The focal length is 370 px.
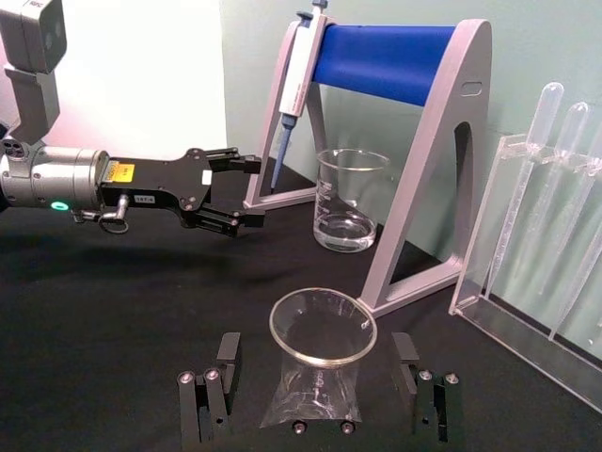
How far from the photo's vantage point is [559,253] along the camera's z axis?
0.349 meters

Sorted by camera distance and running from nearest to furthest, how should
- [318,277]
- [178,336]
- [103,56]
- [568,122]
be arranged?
[568,122] < [178,336] < [318,277] < [103,56]

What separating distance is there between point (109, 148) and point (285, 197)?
598 millimetres

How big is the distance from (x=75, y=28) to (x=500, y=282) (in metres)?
0.964

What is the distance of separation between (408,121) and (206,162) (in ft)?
0.900

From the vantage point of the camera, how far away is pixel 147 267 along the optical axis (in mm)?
433

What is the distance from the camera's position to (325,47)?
0.444 m

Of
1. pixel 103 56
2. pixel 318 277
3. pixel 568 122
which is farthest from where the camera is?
pixel 103 56

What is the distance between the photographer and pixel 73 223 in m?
0.520

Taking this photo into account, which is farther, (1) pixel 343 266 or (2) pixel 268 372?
(1) pixel 343 266

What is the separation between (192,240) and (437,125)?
0.332 m

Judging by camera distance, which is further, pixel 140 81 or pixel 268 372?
pixel 140 81

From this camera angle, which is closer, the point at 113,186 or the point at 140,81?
the point at 113,186

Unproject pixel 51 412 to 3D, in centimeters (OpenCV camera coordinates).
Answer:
(-18.1, 13.6, 26.8)

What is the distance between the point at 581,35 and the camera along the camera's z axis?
30.6 centimetres

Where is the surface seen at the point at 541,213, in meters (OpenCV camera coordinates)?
(0.235, -0.013, 0.356)

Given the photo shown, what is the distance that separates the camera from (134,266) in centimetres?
43.4

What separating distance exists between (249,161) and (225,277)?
135 mm

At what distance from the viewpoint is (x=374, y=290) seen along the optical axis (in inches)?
14.45

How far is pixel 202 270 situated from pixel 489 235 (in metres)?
0.309

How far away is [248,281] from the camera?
419 millimetres

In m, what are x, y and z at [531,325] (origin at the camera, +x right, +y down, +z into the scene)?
(0.240, 0.102, 0.378)

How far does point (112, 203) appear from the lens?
341mm
